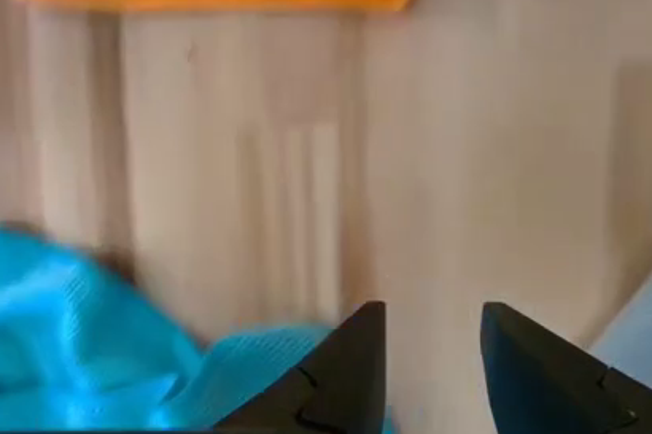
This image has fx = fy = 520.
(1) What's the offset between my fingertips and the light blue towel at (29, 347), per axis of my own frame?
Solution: Left 17 centimeters; down 7 centimeters; forward 10 centimeters.
